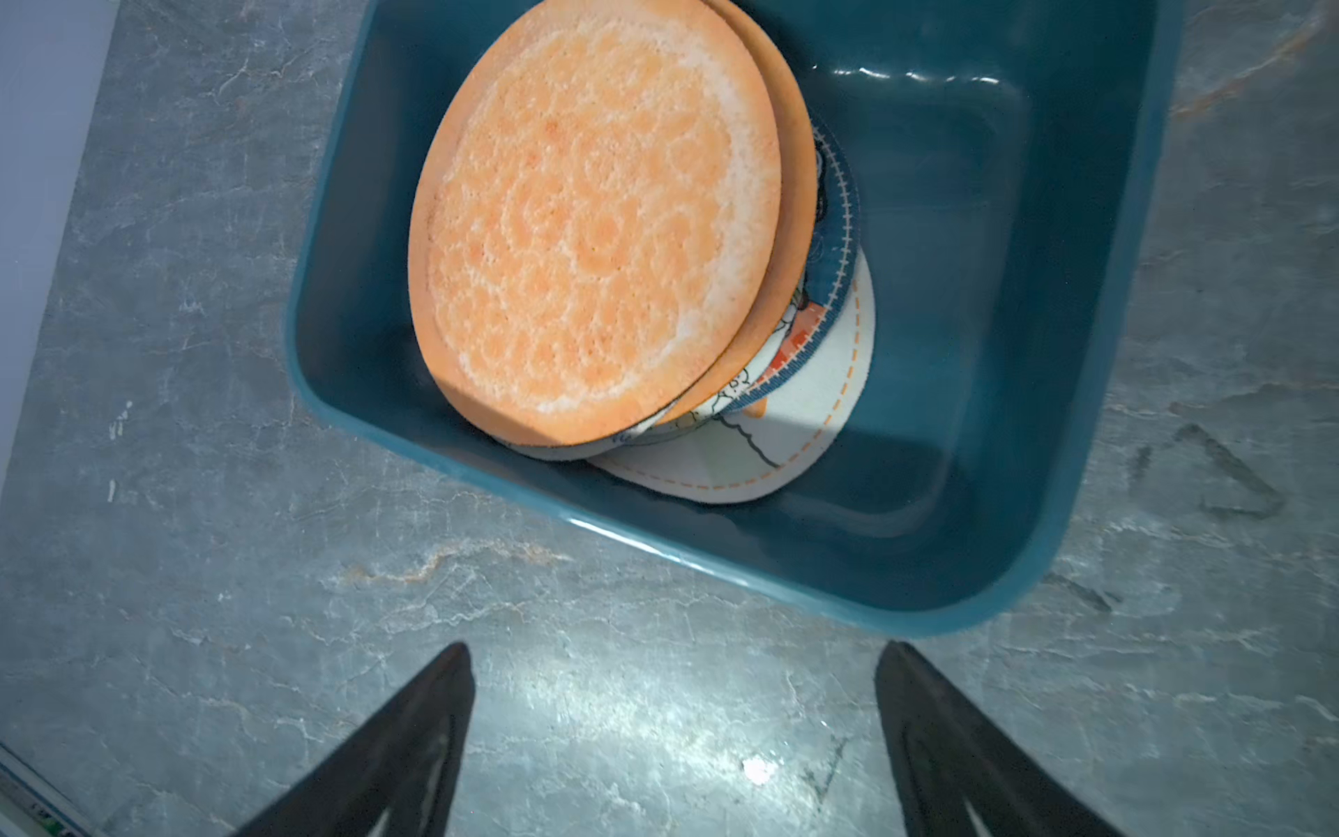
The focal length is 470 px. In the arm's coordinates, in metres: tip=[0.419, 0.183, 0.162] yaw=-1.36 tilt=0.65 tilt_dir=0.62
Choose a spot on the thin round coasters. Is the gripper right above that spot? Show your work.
Thin round coasters: pixel (818, 406)
Going straight down, the gripper lands at: (733, 590)
Gap right in the image ≈ 0.031 m
Gap up in the image ≈ 0.069 m
Image right, in the arm's axes = (cos(yaw), sin(yaw)) = (cos(-1.36), sin(-1.36)) = (0.209, -0.978)
Image up, in the arm's axes = (-sin(yaw), cos(yaw)) = (0.978, 0.209)
Move = gap right × image right + gap up × image up = 0.031 × (0.209, -0.978) + 0.069 × (0.978, 0.209) = (0.074, -0.016) m
Goal = tip + move = (0.419, 0.183) + (0.074, -0.016) = (0.493, 0.167) m
Distance to move = √(0.074² + (-0.016)²) = 0.076 m
Lined up (within 0.02 m)? 0.076 ≥ 0.02, so no
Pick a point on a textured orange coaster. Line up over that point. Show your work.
Textured orange coaster: pixel (593, 226)
Going straight down, the gripper lands at: (733, 590)
Gap right in the image ≈ -0.067 m
Gap up in the image ≈ 0.144 m
Image right, in the arm's axes = (cos(yaw), sin(yaw)) = (cos(-1.36), sin(-1.36)) = (0.209, -0.978)
Image up, in the arm's axes = (-sin(yaw), cos(yaw)) = (0.978, 0.209)
Move = gap right × image right + gap up × image up = -0.067 × (0.209, -0.978) + 0.144 × (0.978, 0.209) = (0.127, 0.096) m
Goal = tip + move = (0.419, 0.183) + (0.127, 0.096) = (0.546, 0.279) m
Distance to move = √(0.127² + 0.096²) = 0.159 m
Lined up already (within 0.02 m)? 0.159 ≥ 0.02, so no
